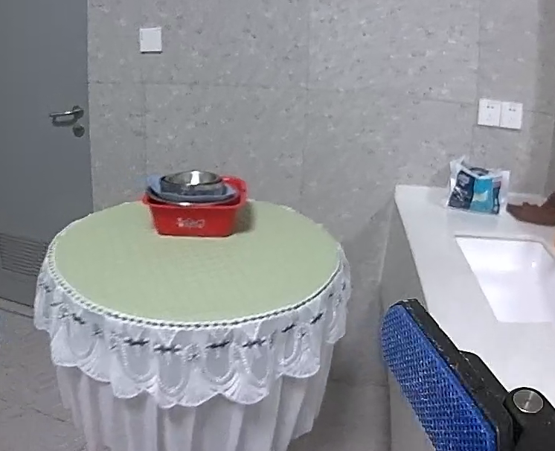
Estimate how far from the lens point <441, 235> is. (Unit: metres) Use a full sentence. The camera sees point <441, 235> at a depth of 1.26 m.
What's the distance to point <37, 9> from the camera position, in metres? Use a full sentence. The depth of point <37, 9> is 1.56 m.
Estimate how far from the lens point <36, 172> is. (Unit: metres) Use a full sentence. The scene depth at point <36, 172> is 1.83 m.
